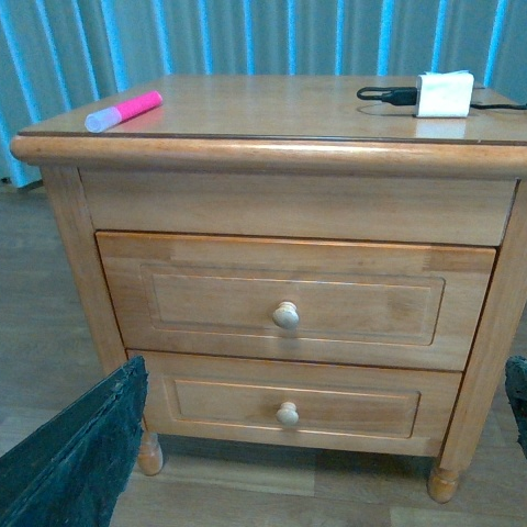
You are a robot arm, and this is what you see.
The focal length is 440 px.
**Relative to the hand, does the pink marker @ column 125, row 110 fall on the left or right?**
Left

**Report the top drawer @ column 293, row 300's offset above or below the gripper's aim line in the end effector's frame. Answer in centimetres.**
Down by 17 cm

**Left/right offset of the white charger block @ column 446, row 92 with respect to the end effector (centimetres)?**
Right by 14 cm

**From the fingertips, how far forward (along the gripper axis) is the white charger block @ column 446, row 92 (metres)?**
0.34 m

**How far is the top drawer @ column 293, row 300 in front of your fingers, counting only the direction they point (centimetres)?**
28 cm

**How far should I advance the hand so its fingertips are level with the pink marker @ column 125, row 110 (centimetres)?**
34 cm

